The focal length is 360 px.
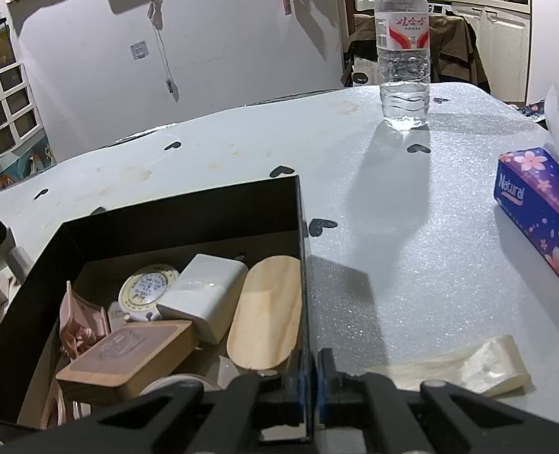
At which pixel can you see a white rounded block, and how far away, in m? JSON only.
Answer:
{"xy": [203, 292], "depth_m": 0.222}

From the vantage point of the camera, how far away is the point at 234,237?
267 mm

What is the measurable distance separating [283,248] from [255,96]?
3.434ft

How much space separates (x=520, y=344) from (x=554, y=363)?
1.03 inches

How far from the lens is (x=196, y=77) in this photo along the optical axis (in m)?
1.14

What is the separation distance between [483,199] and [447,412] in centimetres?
28.4

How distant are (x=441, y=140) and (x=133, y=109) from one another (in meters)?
1.10

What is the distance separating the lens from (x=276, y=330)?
191 millimetres

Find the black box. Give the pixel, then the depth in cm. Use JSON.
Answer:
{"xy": [188, 217], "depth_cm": 25.9}

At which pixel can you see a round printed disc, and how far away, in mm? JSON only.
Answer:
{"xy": [146, 285], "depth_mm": 253}

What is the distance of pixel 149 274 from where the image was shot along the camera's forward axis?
0.26 m

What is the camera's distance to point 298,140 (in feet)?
1.49

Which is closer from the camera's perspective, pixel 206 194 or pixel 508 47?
pixel 206 194

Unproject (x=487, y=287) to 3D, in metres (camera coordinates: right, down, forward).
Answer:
(0.141, 0.039, 0.216)

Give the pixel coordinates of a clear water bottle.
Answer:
(403, 51)

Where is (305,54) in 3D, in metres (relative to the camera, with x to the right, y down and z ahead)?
(0.074, -0.582, 1.124)

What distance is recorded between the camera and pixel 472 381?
0.528 feet

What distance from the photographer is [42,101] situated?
110.9 centimetres

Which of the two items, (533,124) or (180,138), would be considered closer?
(533,124)

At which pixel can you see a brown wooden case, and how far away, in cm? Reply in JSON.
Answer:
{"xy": [124, 361], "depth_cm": 16.4}

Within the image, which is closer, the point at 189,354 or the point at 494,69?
the point at 189,354

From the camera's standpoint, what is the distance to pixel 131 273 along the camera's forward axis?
0.28 metres
